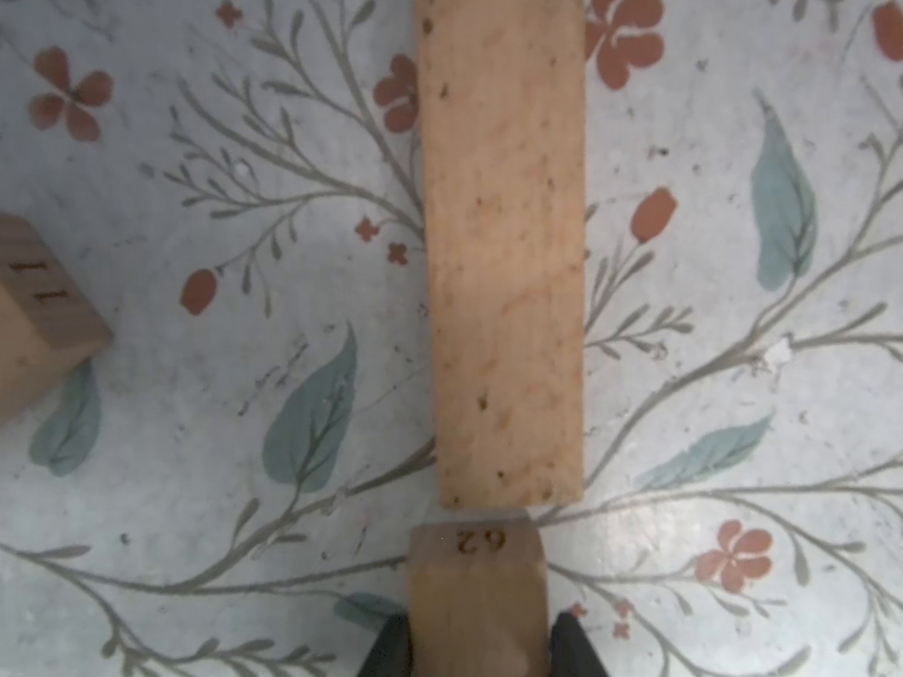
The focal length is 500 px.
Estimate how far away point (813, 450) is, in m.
0.10
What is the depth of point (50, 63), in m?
0.08
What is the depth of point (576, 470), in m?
0.08
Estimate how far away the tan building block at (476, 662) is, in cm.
8.1
